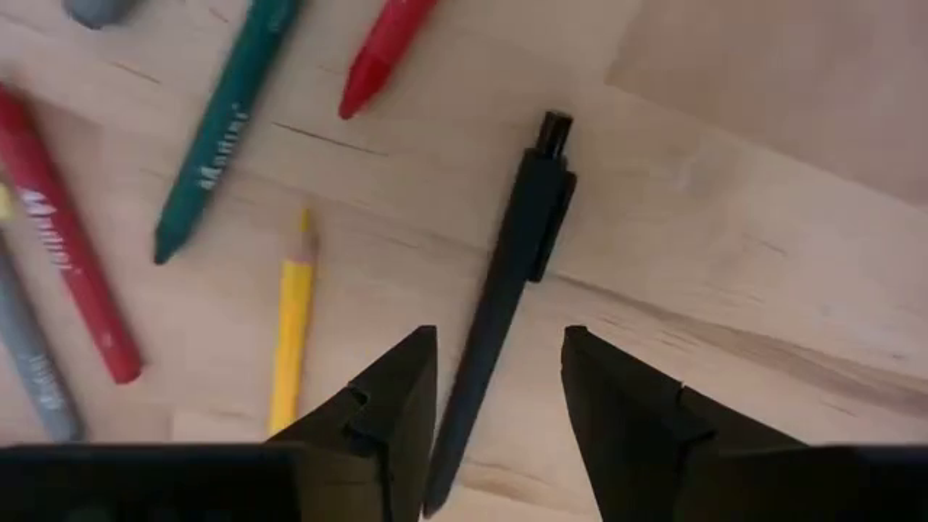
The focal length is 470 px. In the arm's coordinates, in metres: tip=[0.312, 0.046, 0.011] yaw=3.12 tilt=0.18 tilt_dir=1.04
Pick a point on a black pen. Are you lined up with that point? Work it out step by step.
Black pen: at (499, 296)
Spot straight below the gripper: (505, 305)
Gap right in the picture ≈ -0.001 m
Gap up in the picture ≈ 0.003 m
Picture right, in the arm's axes = (cos(yaw), sin(yaw)) = (cos(3.12), sin(3.12)) = (-1.000, 0.022)
Picture up, in the arm's axes = (-sin(yaw), cos(yaw)) = (-0.022, -1.000)
Move = gap right × picture right + gap up × picture up = -0.001 × (-1.000, 0.022) + 0.003 × (-0.022, -1.000) = (0.001, -0.003) m
New position = tip + move = (0.312, 0.046) + (0.001, -0.003) = (0.313, 0.043) m
Length of the move = √(0.001² + (-0.003)²) = 0.003 m
Lined up (within 0.02 m)? 0.003 < 0.02, so yes
